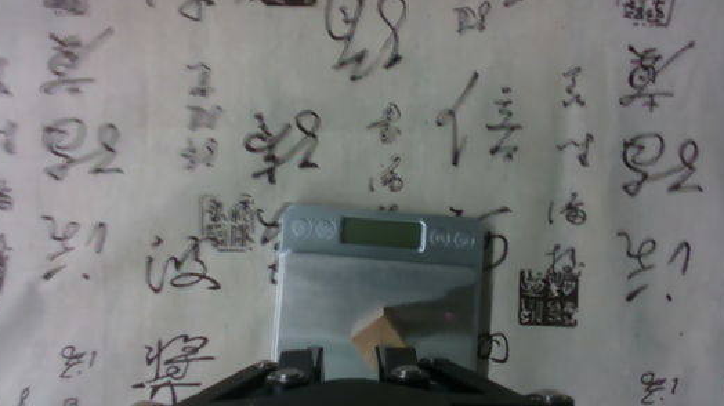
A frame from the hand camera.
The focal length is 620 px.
<question>How far off is the point at (93, 218) from whoever took this picture?</question>
<answer>32.8 cm</answer>
<question>Work out how far the point at (416, 185) is from the point at (93, 218).</question>
<answer>17.0 cm</answer>
<question>What's the as-the-crow-flies distance from the point at (684, 345) to the point at (82, 176)?</question>
<answer>32.3 cm</answer>
<question>Camera distance of the point at (684, 345)?</question>
<answer>32.3 cm</answer>
<question>what depth is the point at (82, 176) at</question>
<answer>32.8 cm</answer>
<question>Can you tell how far the point at (477, 2) is from the camera?</question>
<answer>32.2 cm</answer>
